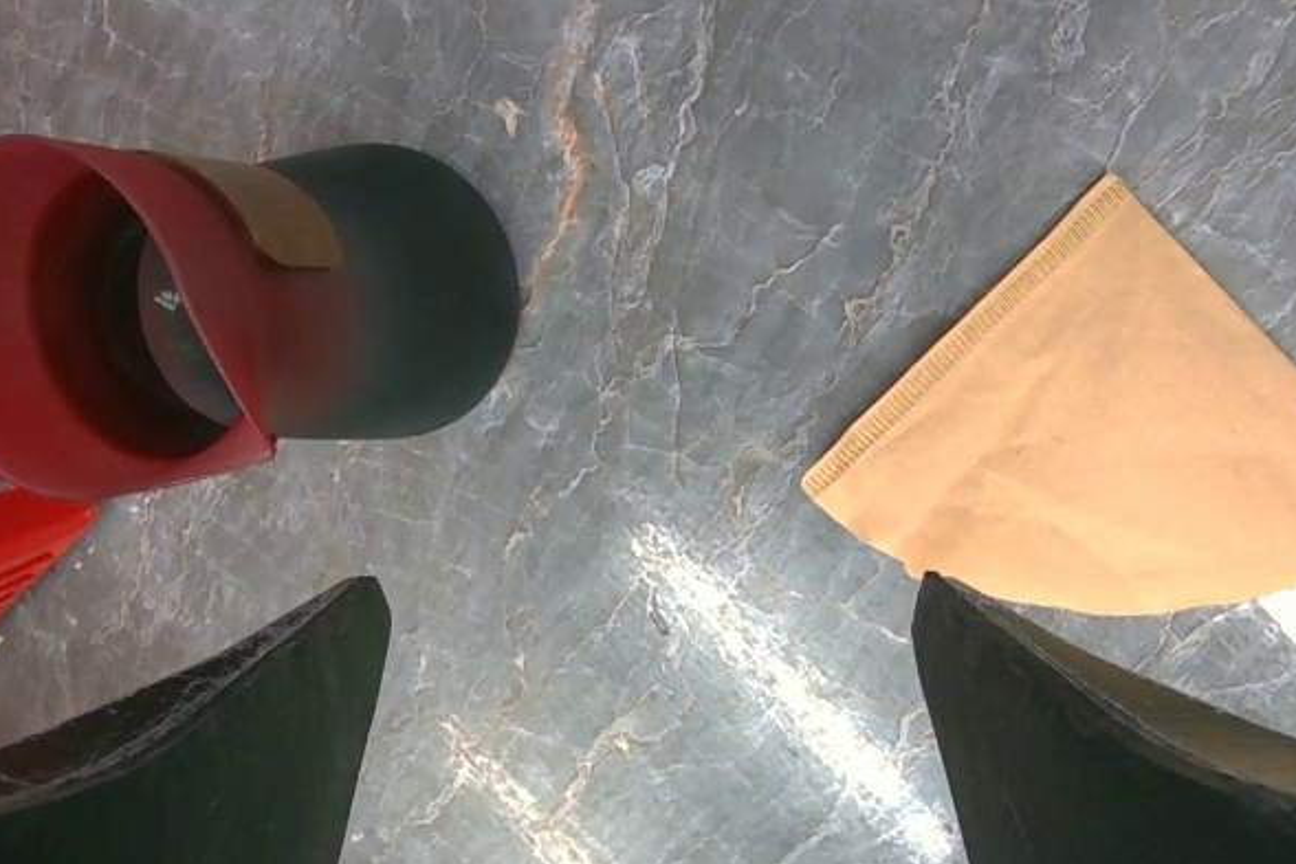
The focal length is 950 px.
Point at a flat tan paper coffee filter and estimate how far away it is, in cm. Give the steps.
Position in the image: (1121, 453)
Edge pixels: (954, 327), (1227, 604)
Apparent span = sqrt((1227 - 954)^2 + (604 - 327)^2) = 389 px
True span ≈ 10.6 cm
Distance from the camera = focal length * true span / apparent span = 950 * 10.6 / 389 = 25.9 cm
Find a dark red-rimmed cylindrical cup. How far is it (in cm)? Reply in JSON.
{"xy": [216, 322], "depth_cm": 17.8}
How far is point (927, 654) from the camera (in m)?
0.142
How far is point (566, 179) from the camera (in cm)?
28.2
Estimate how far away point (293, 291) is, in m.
0.202
